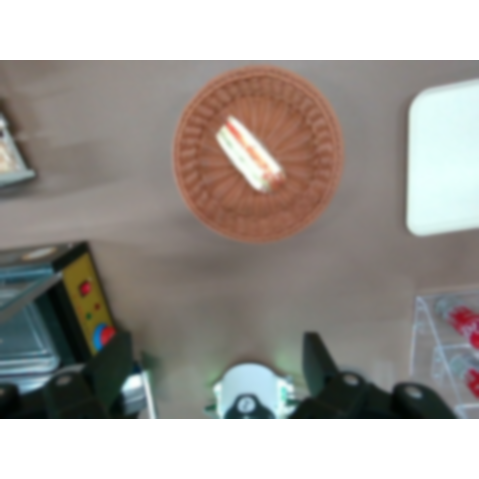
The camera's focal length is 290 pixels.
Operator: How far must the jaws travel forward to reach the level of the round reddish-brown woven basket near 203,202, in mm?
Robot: 402 millimetres.
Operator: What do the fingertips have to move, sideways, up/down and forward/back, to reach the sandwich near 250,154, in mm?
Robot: 28 millimetres to the right, then 141 millimetres up, then 316 millimetres forward.
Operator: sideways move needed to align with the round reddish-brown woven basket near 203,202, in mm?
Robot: 58 millimetres to the left.
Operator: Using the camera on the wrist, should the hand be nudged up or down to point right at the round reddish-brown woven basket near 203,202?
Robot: Up.
